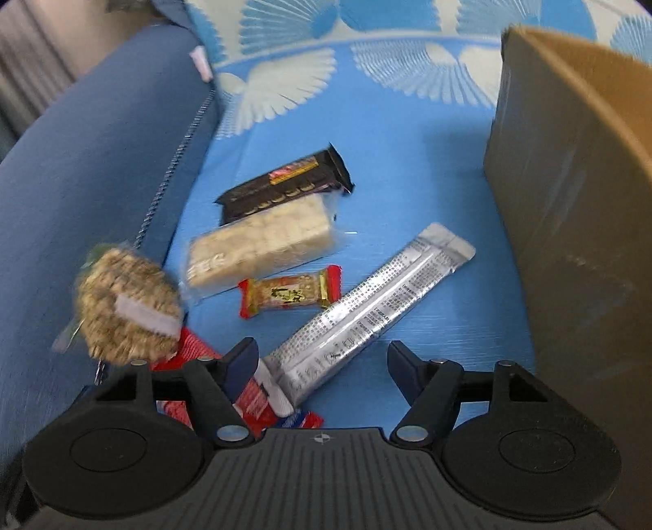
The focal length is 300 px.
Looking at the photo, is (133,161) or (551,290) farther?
(133,161)

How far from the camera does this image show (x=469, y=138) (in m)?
0.242

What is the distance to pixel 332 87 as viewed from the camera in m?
0.329

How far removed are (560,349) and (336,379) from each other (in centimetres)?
12.9

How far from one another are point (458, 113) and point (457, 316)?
0.218 m

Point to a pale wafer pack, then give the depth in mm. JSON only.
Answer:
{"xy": [261, 245], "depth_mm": 201}

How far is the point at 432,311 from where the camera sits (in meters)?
0.180

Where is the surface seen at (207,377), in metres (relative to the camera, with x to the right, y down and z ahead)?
(-0.034, 0.031, 0.082)

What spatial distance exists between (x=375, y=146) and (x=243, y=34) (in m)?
0.275

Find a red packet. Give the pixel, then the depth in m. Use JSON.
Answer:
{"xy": [253, 402], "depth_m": 0.166}

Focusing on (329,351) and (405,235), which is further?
(405,235)

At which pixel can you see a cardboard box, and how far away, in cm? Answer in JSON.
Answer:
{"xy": [571, 196], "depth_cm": 10.2}

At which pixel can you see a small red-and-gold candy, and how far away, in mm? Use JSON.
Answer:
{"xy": [290, 294], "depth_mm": 196}

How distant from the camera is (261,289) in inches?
7.95

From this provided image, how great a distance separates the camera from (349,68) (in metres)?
0.339

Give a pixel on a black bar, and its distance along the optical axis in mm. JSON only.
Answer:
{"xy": [285, 184], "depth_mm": 235}

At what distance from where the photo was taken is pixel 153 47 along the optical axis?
25.0 centimetres

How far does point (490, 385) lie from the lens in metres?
0.077

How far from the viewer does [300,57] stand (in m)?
0.349

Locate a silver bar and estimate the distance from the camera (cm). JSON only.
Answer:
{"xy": [367, 310], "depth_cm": 18.3}

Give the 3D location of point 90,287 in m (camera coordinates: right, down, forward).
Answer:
(-0.144, 0.008, 0.150)

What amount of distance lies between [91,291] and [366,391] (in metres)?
0.177

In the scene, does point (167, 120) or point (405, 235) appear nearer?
point (405, 235)
